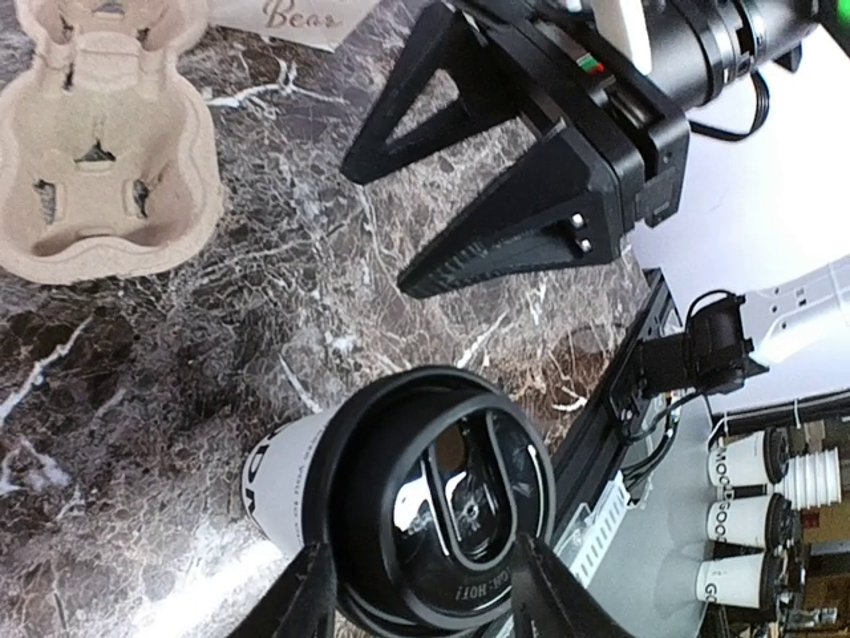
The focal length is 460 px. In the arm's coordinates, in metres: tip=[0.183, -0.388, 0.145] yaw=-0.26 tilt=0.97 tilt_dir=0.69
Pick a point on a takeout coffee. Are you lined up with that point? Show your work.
Takeout coffee: pixel (437, 519)
Going straight down, the gripper lands at: (397, 556)
Offset right in the picture ≈ 0.014 m
Offset up in the picture ≈ 0.009 m
Picture right, in the arm's axes = (cos(yaw), sin(yaw)) = (cos(-0.26), sin(-0.26)) = (0.966, -0.257)
Picture up, in the arm's axes = (-sin(yaw), cos(yaw)) = (0.257, 0.966)
Move = offset right × picture right + offset up × picture up = 0.014 × (0.966, -0.257) + 0.009 × (0.257, 0.966) = (0.016, 0.005) m
Target = tip + move = (0.183, -0.388) + (0.016, 0.005) = (0.199, -0.383) m
Length of the move = √(0.016² + 0.005²) = 0.017 m
Lined up (within 0.02 m)? 0.017 < 0.02, so yes
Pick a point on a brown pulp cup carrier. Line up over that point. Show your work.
Brown pulp cup carrier: pixel (106, 146)
Going straight down, the gripper lands at: (397, 556)
Offset right in the picture ≈ -0.093 m
Offset up in the picture ≈ 0.160 m
Picture right, in the arm's axes = (cos(yaw), sin(yaw)) = (cos(-0.26), sin(-0.26)) = (0.966, -0.257)
Picture up, in the arm's axes = (-sin(yaw), cos(yaw)) = (0.257, 0.966)
Move = offset right × picture right + offset up × picture up = -0.093 × (0.966, -0.257) + 0.160 × (0.257, 0.966) = (-0.049, 0.178) m
Target = tip + move = (0.183, -0.388) + (-0.049, 0.178) = (0.134, -0.210) m
Length of the move = √((-0.049)² + 0.178²) = 0.185 m
Lined up before moving (within 0.02 m)? 0.185 ≥ 0.02, so no
